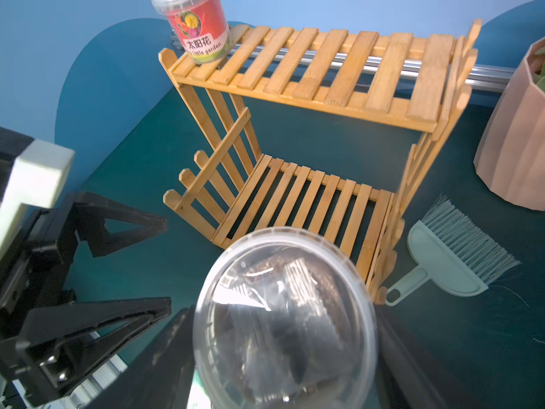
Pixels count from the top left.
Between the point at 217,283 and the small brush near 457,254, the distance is forty-three centimetres.
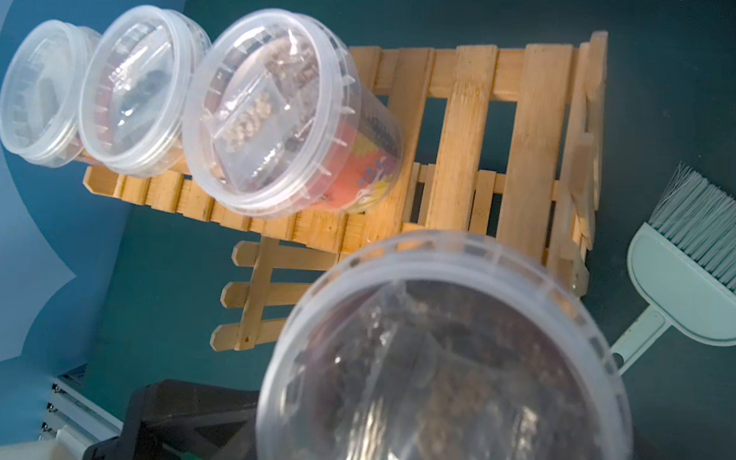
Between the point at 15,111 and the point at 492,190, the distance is twenty-five centimetres.
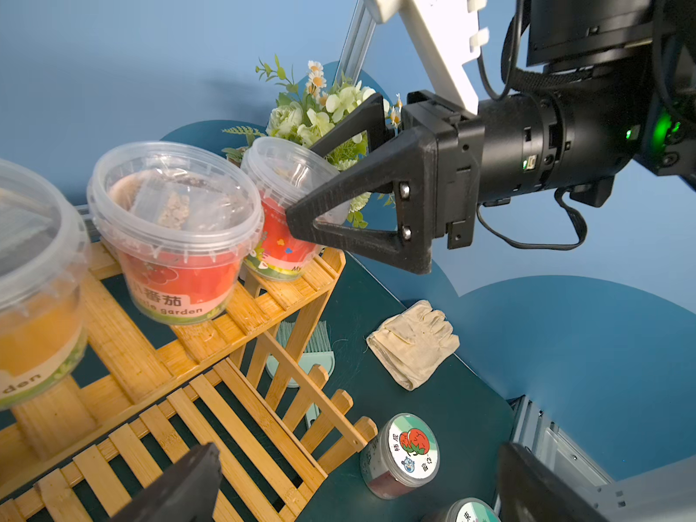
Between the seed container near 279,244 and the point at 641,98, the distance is twenty-one centimetres.
